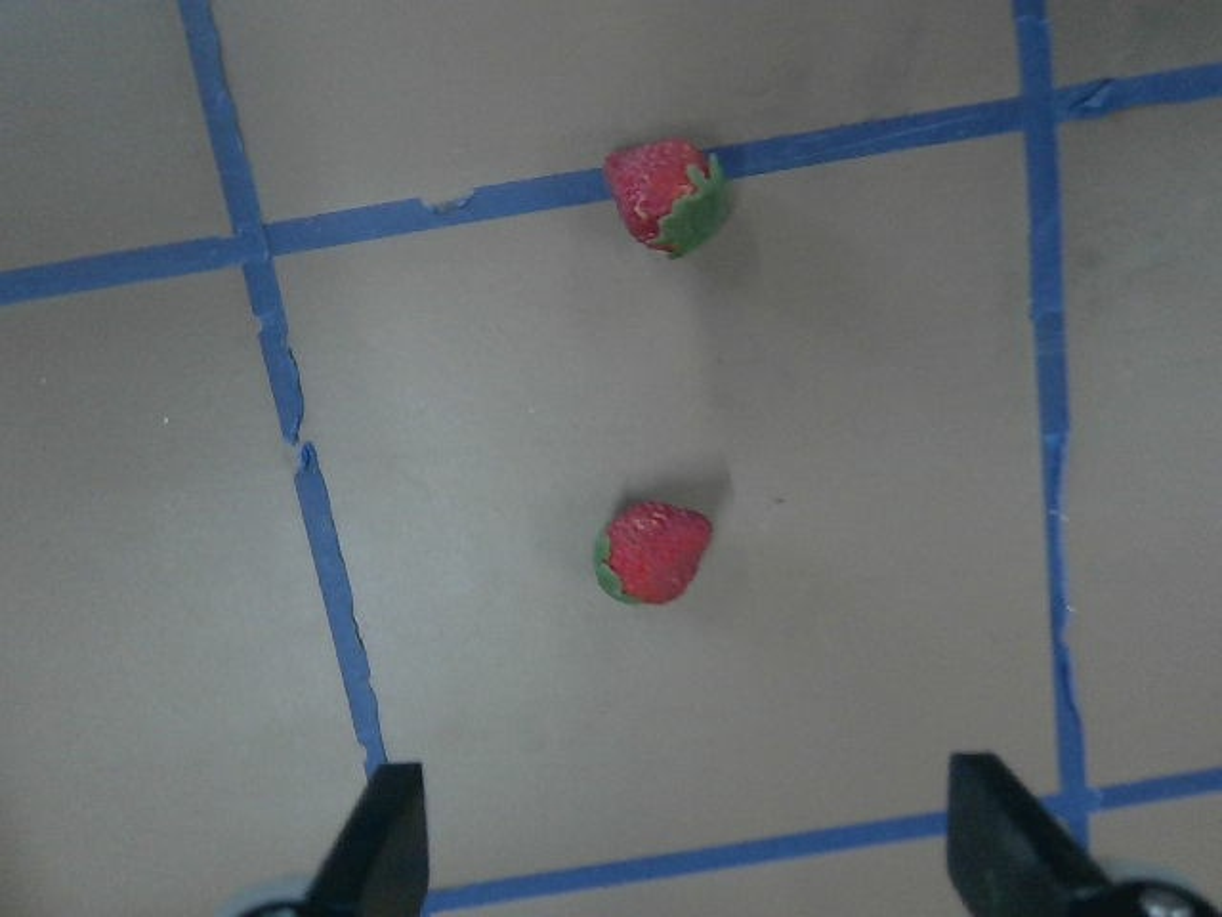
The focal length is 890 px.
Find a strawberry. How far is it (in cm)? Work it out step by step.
Pixel: (673, 199)
Edge pixels: (650, 143), (693, 247)
Apparent size = √((693 − 650)² + (247 − 143)²) = 113 px
Physical size ≈ 3.1 cm
Depth = focal length × physical size / apparent size = 890 × 3.1 / 113 = 24.4 cm
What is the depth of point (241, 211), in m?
0.271
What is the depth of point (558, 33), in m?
0.262
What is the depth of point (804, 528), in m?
0.296
